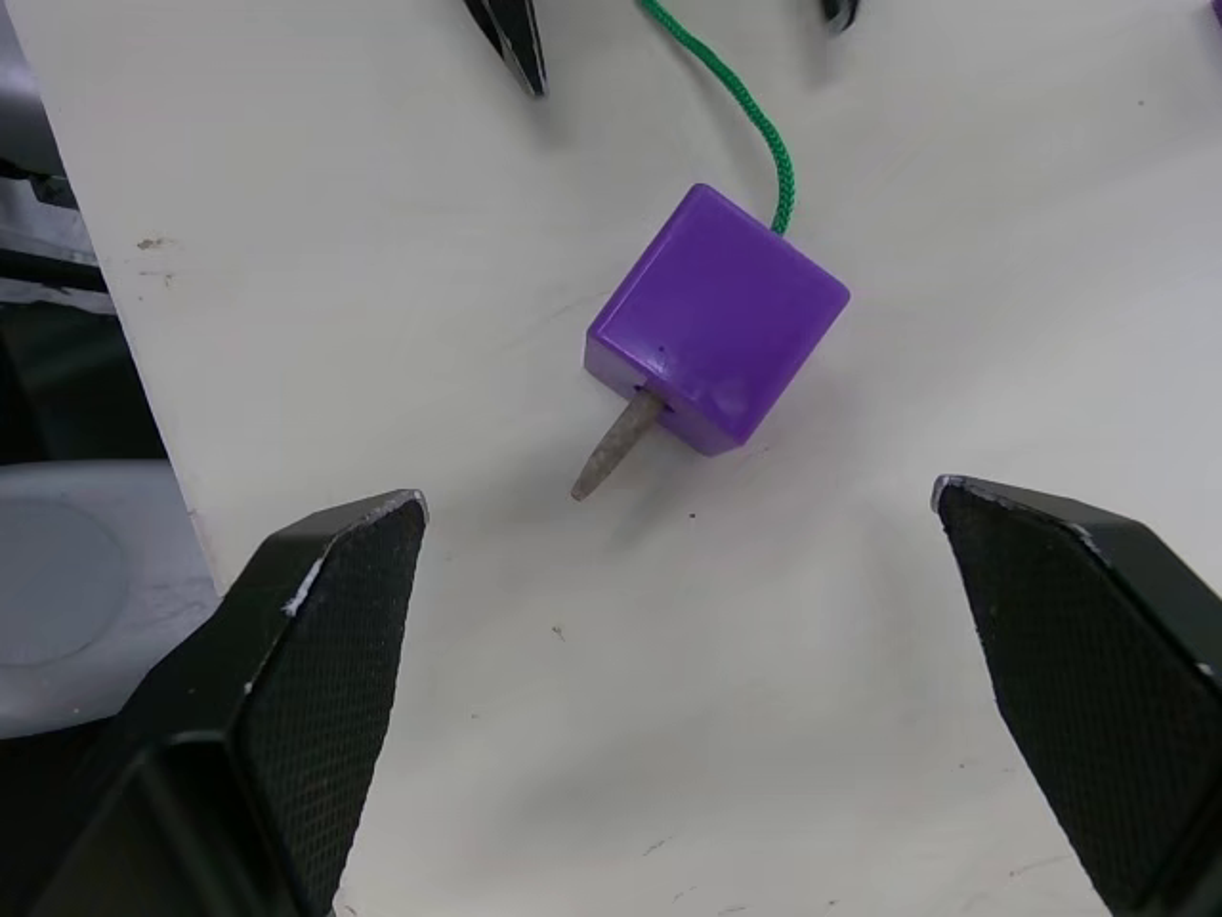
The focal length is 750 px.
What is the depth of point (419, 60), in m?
0.14
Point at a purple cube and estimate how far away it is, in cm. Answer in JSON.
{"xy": [718, 319], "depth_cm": 11.1}
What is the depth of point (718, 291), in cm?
11.1
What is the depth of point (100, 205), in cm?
13.5
